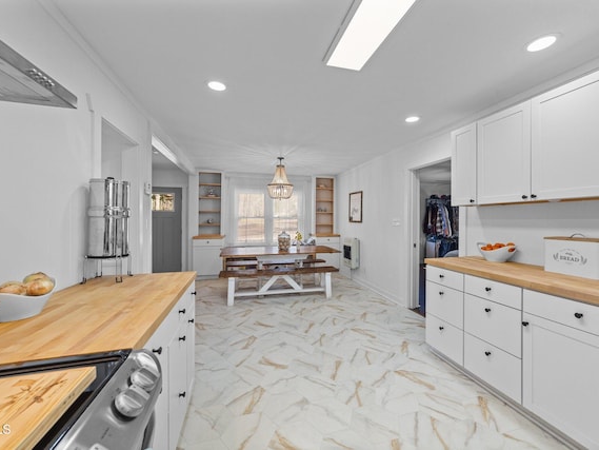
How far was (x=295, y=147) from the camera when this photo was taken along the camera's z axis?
428cm

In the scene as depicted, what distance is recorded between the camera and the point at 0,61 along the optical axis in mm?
856

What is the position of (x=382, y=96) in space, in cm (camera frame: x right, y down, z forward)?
(75, -115, 248)

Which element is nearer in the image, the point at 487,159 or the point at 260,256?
the point at 487,159

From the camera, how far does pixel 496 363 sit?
191 cm

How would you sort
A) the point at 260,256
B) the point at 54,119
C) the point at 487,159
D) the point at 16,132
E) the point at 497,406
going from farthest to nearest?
the point at 260,256
the point at 487,159
the point at 497,406
the point at 54,119
the point at 16,132

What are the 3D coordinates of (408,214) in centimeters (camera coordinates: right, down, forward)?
(157, -15, 395)

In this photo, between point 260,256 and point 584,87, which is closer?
point 584,87

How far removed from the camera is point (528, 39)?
162 centimetres

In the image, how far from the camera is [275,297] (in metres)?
4.58

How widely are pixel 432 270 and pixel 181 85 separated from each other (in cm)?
274

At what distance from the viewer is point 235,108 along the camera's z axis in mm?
2836

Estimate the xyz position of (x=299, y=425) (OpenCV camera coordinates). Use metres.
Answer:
(0.00, 1.24, 1.75)

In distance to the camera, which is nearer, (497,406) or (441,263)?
(497,406)

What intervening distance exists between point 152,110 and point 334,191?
15.6 ft

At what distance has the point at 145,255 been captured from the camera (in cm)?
298

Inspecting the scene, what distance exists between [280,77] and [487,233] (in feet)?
7.94

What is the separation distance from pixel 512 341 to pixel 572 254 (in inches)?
27.9

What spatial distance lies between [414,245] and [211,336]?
2.89 m

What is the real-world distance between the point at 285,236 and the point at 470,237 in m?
2.77

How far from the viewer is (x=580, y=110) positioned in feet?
5.69

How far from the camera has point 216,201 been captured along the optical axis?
6601 mm

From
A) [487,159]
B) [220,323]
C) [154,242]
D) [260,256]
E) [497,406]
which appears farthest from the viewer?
[154,242]
